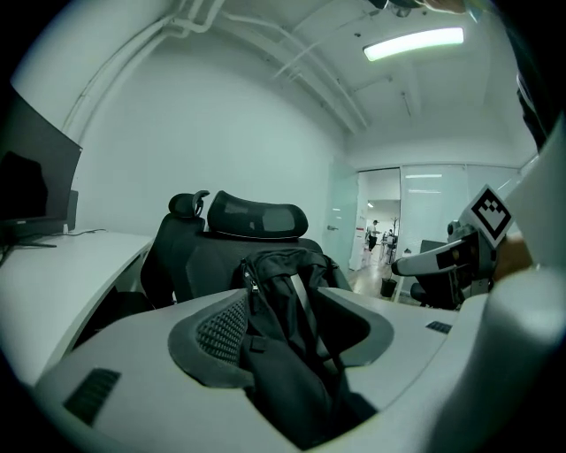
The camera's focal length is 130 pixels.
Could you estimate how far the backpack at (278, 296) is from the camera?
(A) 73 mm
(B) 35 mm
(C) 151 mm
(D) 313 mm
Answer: (D)
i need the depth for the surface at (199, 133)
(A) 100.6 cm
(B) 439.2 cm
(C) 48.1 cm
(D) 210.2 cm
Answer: (A)
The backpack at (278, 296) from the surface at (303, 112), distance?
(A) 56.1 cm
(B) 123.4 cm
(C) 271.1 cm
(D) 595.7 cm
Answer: (C)
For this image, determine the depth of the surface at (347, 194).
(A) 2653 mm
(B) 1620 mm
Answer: (A)
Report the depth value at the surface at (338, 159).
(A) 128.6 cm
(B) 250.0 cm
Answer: (B)
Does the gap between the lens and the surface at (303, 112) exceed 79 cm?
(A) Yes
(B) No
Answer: (A)
